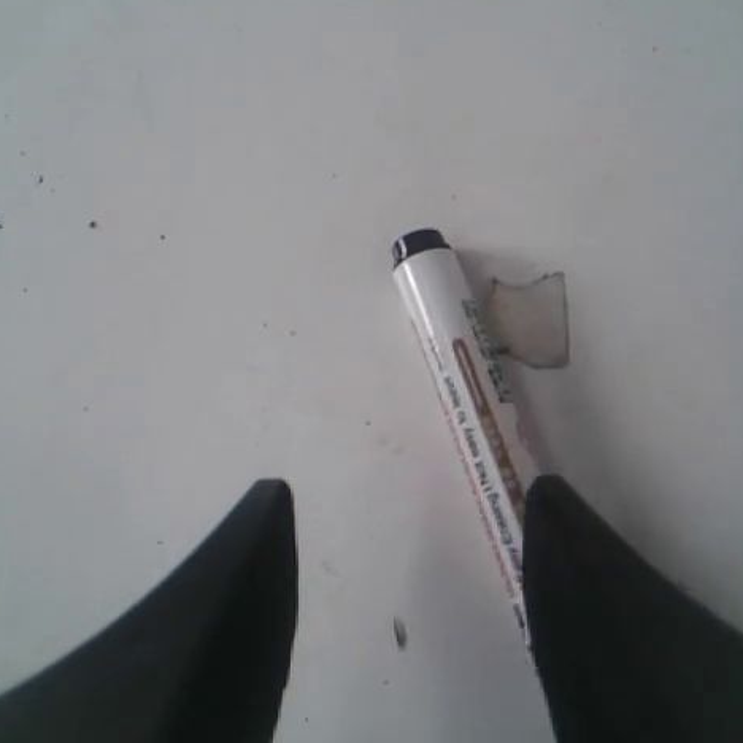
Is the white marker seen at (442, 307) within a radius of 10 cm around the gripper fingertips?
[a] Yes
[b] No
[a] Yes
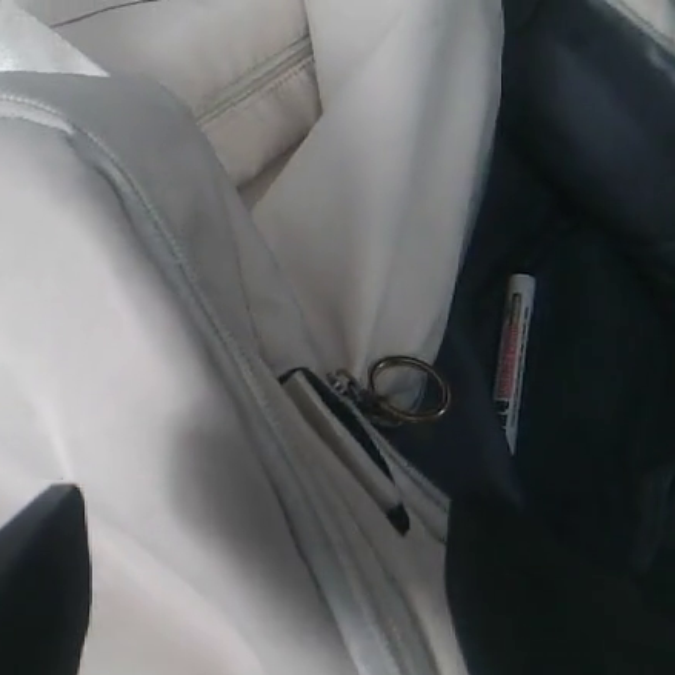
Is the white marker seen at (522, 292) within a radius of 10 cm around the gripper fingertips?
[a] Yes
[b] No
[b] No
